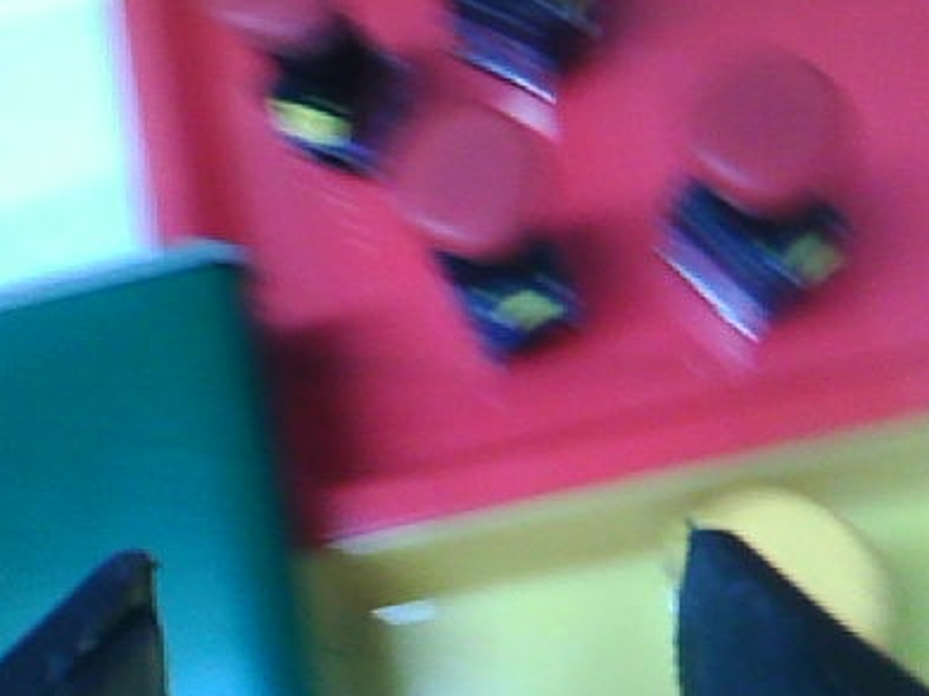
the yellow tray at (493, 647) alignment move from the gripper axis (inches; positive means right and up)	+0.7, -4.8
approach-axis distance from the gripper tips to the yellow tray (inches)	6.4
